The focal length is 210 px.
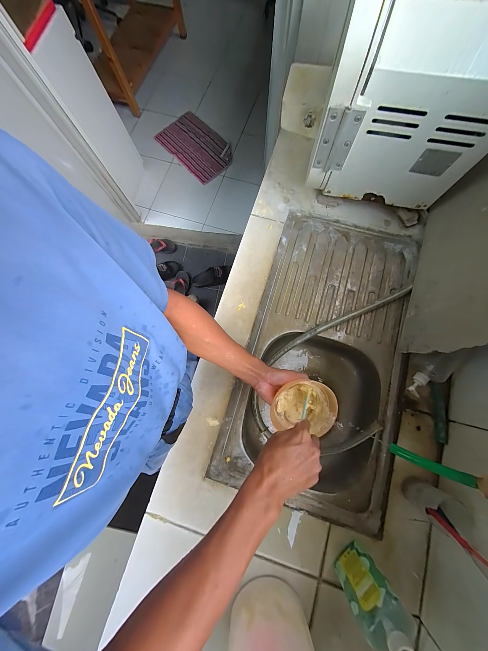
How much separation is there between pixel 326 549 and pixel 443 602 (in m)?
0.208

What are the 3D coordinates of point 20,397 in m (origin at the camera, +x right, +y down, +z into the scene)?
(-0.158, 0.051, 0.149)

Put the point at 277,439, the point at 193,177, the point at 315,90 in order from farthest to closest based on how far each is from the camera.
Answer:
the point at 193,177
the point at 315,90
the point at 277,439

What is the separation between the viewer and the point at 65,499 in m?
0.194

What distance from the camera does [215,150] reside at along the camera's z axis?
1.550 metres

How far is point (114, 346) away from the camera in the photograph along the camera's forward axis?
0.751 feet

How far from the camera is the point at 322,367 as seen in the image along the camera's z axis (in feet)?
2.112

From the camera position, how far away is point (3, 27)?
2.084 ft

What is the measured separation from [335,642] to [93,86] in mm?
2196

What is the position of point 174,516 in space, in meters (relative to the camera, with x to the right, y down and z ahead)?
(-0.153, 0.422, 0.467)

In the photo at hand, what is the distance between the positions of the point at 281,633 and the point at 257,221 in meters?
0.858

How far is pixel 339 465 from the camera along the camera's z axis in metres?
0.541

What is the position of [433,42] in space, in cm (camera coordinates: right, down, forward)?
(29.2, -43.5, 32.4)

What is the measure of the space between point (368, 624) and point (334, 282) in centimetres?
64.1

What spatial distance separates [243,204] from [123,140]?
2.687 ft

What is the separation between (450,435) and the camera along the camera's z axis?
47.9 centimetres

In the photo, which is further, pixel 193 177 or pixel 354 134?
pixel 193 177

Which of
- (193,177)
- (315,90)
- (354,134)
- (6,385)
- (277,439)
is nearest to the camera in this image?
(6,385)

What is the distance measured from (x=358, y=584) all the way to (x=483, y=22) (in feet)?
3.023

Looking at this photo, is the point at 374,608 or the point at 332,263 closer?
the point at 374,608

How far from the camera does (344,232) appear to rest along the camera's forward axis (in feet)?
2.021

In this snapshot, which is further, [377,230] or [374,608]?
[377,230]

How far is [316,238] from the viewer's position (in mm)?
606
